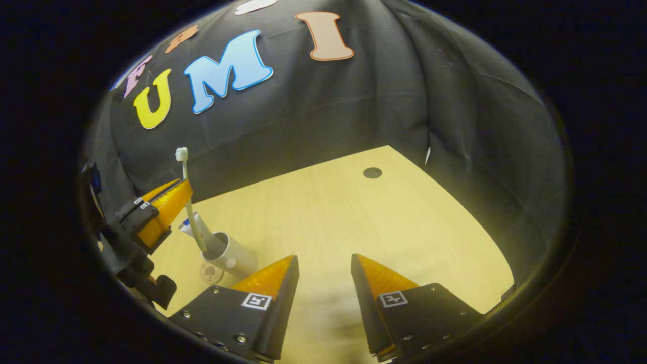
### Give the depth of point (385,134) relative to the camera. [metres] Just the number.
0.586

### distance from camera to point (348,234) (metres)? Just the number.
0.320

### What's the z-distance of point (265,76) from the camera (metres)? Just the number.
0.387

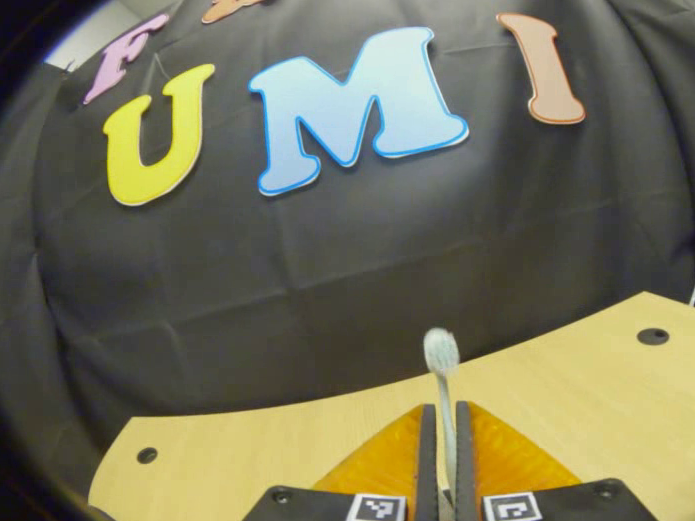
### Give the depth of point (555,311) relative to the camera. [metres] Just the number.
0.567

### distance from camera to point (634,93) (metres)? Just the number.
0.516

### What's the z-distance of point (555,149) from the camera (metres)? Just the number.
0.567

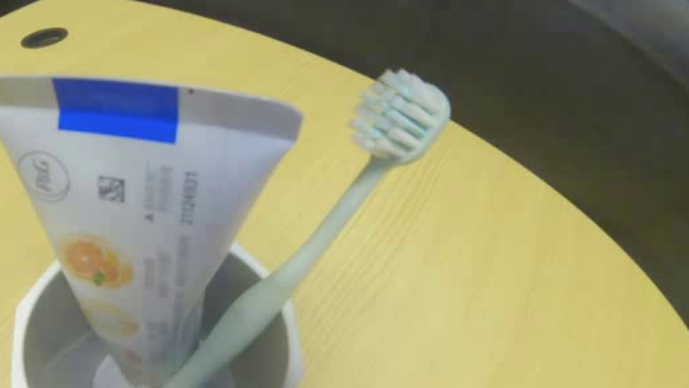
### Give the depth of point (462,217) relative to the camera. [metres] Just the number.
0.331

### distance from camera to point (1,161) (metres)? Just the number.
0.231

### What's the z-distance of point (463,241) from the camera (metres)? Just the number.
0.314

